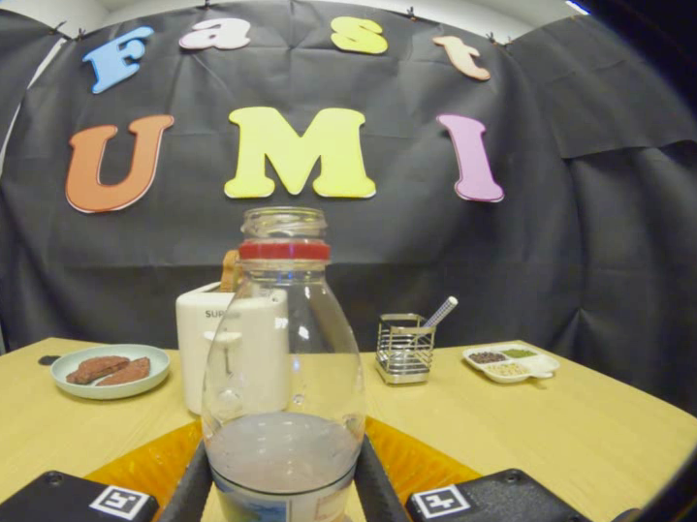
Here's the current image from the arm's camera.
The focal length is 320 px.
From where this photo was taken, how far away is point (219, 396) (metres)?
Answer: 0.090 m
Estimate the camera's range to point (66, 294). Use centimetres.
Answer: 55.0 cm
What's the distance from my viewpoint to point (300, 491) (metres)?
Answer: 0.081 m
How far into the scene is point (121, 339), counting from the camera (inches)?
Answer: 22.6 in
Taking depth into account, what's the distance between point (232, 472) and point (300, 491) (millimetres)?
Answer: 26 mm
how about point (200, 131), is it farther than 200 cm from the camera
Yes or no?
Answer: no
